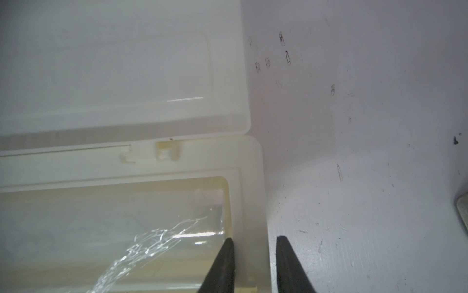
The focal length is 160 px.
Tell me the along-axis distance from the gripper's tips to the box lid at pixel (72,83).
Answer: 5.3 centimetres
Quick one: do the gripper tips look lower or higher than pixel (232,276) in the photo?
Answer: higher
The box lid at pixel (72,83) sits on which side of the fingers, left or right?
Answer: left
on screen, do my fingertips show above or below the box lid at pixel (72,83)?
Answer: below
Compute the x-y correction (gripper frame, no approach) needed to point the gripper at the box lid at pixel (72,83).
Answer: 11.7 centimetres left and 7.6 centimetres up
